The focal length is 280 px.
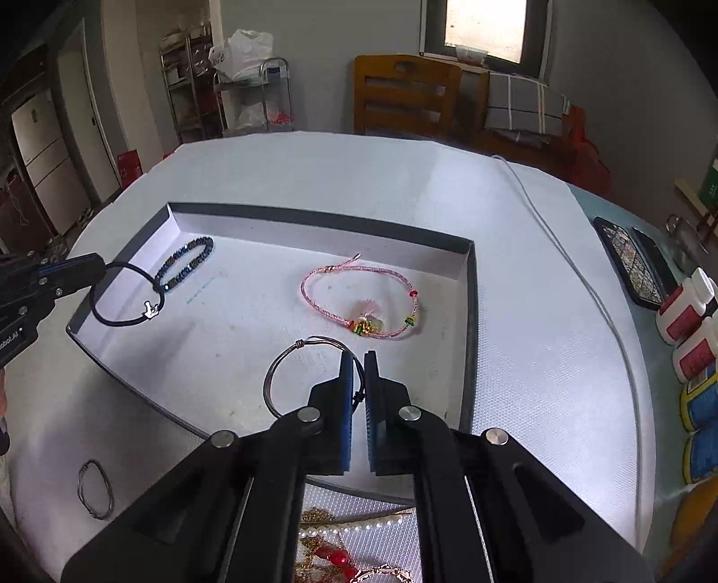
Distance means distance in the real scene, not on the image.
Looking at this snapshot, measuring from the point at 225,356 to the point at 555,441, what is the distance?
0.23 metres

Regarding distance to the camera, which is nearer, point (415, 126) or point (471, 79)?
point (471, 79)

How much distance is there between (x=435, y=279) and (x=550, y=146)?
0.96 metres

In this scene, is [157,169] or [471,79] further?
[471,79]

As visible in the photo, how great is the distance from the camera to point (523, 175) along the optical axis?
35.0 cm

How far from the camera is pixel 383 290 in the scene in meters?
0.20

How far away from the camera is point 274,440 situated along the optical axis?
0.07 meters

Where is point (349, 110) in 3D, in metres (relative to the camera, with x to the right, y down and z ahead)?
(-0.027, -0.800, 1.011)

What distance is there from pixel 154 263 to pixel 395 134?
104.3 centimetres

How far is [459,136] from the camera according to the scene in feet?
2.92

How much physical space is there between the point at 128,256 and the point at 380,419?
262mm

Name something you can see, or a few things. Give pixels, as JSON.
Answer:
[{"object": "grey cable", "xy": [583, 279]}, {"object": "black cord bracelet", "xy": [124, 294]}, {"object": "blue beaded bracelet", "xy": [186, 265]}, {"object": "pink cord bracelet", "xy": [359, 298]}, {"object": "silver ring", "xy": [94, 489]}, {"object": "silver wire bangle", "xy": [294, 372]}]

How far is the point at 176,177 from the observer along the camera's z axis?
0.36 meters

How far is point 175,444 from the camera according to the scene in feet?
0.42

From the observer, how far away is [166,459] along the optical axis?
12.2cm

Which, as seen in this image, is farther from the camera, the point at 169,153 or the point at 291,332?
the point at 169,153

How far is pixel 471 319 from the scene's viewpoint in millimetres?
148

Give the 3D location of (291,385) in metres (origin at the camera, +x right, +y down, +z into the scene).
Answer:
(-0.039, 0.055, 0.158)
